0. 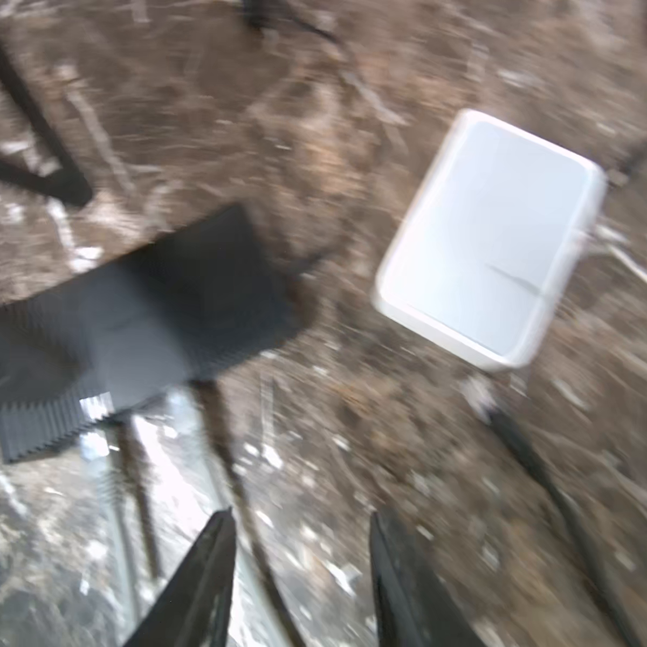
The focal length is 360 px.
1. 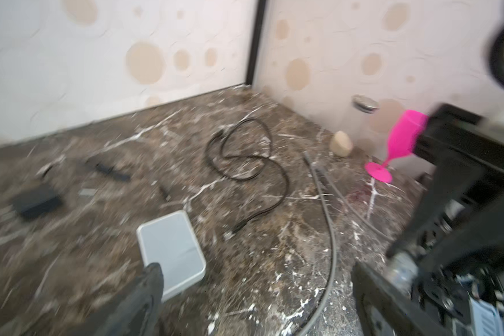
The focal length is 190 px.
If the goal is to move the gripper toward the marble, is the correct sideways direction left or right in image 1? Left
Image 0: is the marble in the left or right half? Left
